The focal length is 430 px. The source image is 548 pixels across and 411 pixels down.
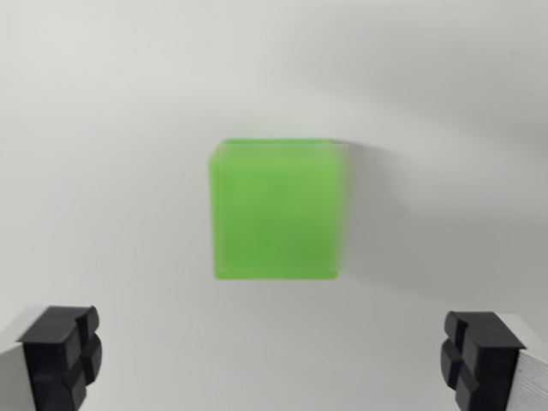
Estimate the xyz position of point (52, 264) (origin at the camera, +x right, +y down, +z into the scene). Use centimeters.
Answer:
(-12.3, 3.1, 23.5)

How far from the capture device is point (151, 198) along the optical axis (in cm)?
22.4

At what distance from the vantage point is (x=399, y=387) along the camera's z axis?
0.255 meters

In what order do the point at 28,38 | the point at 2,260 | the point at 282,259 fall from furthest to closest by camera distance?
the point at 2,260, the point at 28,38, the point at 282,259

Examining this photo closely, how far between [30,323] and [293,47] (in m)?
0.159

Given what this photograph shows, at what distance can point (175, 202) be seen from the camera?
0.225 metres

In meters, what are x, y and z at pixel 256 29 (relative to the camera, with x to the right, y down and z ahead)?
(-0.011, -0.082, 0.201)

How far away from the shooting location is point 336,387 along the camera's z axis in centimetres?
25.6

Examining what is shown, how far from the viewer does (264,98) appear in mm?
210

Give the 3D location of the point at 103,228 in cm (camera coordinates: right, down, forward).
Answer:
(-9.3, 1.1, 22.9)

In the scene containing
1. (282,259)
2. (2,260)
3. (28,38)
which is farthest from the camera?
(2,260)

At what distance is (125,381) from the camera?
256 mm

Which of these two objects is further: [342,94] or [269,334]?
[269,334]

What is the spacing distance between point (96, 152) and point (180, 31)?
7.3 centimetres

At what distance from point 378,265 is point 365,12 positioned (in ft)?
0.412

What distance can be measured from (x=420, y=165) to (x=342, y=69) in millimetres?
62

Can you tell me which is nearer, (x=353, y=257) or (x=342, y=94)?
(x=342, y=94)

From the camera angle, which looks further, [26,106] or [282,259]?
[26,106]

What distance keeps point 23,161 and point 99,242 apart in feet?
0.179

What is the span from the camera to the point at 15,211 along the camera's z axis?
0.227 m

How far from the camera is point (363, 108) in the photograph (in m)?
0.211

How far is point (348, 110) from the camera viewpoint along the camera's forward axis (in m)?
0.211

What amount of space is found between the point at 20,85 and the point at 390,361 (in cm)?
24.2
